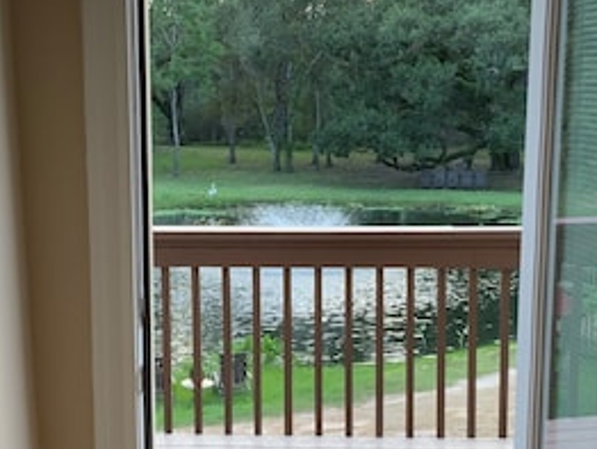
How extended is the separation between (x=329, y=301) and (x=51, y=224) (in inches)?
81.6

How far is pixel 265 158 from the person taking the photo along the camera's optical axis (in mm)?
3909

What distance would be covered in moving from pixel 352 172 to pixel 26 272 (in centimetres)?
204

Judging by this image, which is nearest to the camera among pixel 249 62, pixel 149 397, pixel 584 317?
pixel 584 317

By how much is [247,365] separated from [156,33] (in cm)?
134

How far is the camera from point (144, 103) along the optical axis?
2082 mm

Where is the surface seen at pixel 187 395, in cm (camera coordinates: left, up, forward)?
(45, -69, 425)

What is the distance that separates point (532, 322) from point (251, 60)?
6.83ft

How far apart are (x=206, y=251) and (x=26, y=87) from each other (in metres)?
1.86

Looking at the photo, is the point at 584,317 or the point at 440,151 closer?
the point at 584,317

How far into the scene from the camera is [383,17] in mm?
3826

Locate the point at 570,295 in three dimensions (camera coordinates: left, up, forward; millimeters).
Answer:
(-474, -124, 1855)

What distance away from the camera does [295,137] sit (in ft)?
12.9

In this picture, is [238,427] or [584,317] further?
[238,427]

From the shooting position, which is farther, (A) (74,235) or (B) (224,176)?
(B) (224,176)

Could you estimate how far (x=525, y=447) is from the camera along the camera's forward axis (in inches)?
79.4

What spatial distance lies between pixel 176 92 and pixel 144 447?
6.03 feet

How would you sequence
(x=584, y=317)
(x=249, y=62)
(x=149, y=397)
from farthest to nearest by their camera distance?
(x=249, y=62), (x=149, y=397), (x=584, y=317)

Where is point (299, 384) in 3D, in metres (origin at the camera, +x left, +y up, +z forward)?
(0.00, -0.65, 4.28)

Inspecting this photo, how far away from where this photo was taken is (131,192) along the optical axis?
2036 millimetres

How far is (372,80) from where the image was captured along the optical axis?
3.87m

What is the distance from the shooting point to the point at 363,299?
4.00 metres

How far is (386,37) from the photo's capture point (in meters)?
3.84
